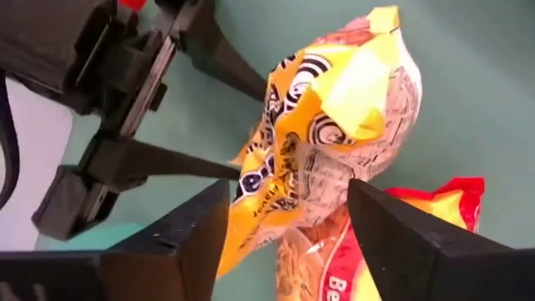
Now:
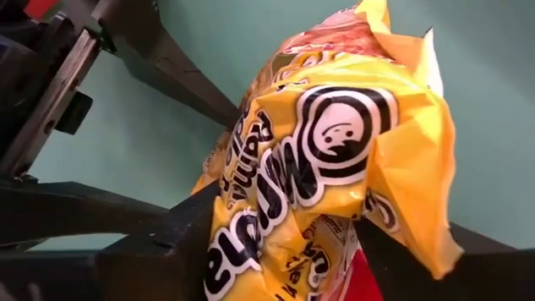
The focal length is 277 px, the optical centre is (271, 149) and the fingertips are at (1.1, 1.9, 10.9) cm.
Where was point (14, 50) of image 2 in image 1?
[138, 56]
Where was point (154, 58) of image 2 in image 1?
[215, 55]
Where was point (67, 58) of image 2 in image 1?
[157, 58]
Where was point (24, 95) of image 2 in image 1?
[139, 83]
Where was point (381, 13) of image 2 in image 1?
[391, 19]
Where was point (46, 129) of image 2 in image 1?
[145, 108]
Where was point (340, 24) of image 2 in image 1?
[354, 27]
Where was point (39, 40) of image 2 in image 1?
[144, 47]
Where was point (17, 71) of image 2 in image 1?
[137, 69]
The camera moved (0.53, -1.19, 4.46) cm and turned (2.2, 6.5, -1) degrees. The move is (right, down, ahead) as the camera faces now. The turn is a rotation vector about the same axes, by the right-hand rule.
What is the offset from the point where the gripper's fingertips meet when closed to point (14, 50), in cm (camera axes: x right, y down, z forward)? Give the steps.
In image 1: (138, 56)
Lens distortion: small
With the camera's turn undone = (138, 56) rotated by (-2.2, -6.5, 1) degrees = (101, 60)
Disparity in x = 101 - 14 = 87 px
Pixels from centre = 101 - 271 = -170 px
Depth = (focal length * move right - pixels from centre * move ahead) / disparity = (277 * 0.53 - (-170) * 4.46) / 87 = (146.81 - (-758.2)) / 87 = 905.01 / 87 = 10.4 cm
Right of the camera = (x - centre x) * depth / focal length = (14 - 271) * 10.4 / 277 = -9.6 cm
Down from the camera = (y - centre y) * depth / focal length = (50 - 149) * 10.4 / 277 = -3.7 cm
From the fingertips = (right, down, depth) - fingertips = (-9.6, -3.7, 10.4) - (1.1, 1.9, 10.9) = (-10.7, -5.6, -0.5) cm
Between the fingers? no
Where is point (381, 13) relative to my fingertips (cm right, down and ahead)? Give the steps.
In image 1: (391, 19)
Lens distortion: small
With the camera's turn undone = (391, 19) rotated by (-2.2, -6.5, 1) degrees = (356, 38)
Disparity in x = 356 - 381 = -25 px
Pixels from centre = 356 - 271 = 85 px
Depth = (focal length * move right - pixels from centre * move ahead) / disparity = (277 * 0.53 - 85 * 4.46) / (-25) = (146.81 - 379.1) / (-25) = -232.29 / (-25) = 9.3 cm
Right of the camera = (x - centre x) * depth / focal length = (381 - 271) * 9.3 / 277 = 3.7 cm
Down from the camera = (y - centre y) * depth / focal length = (13 - 149) * 9.3 / 277 = -4.6 cm
From the fingertips = (right, down, depth) - fingertips = (3.7, -4.6, 9.3) - (1.1, 1.9, 10.9) = (2.6, -6.5, -1.6) cm
Between the fingers? no
